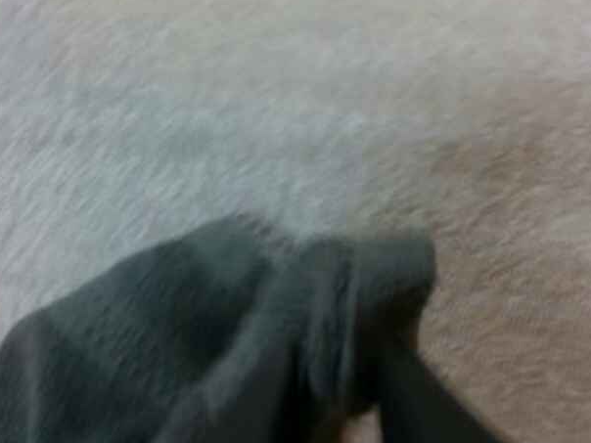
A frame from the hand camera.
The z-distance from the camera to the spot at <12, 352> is 0.237 m.
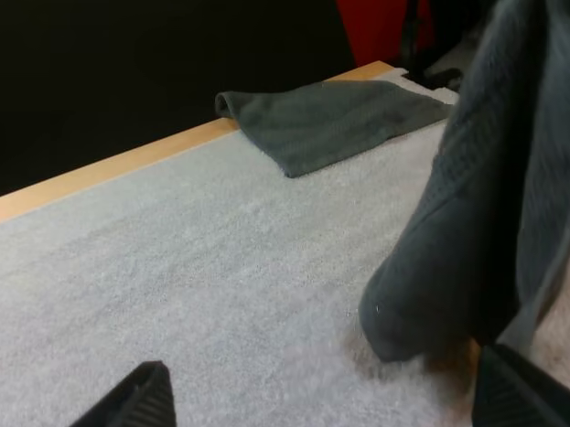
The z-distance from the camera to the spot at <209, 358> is 0.394 m.
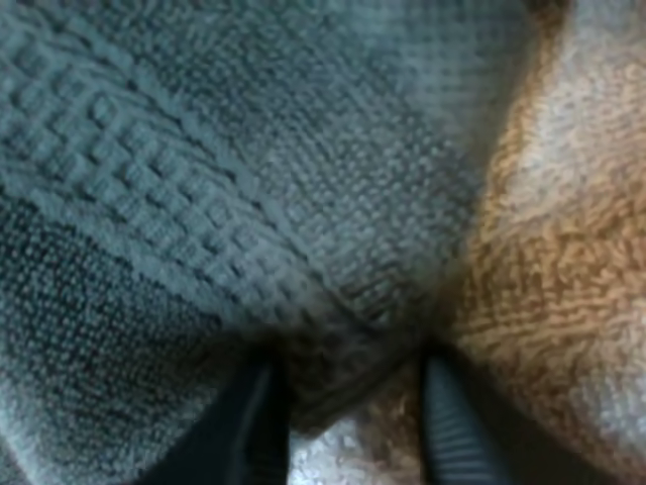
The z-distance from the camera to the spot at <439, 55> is 0.141 m.
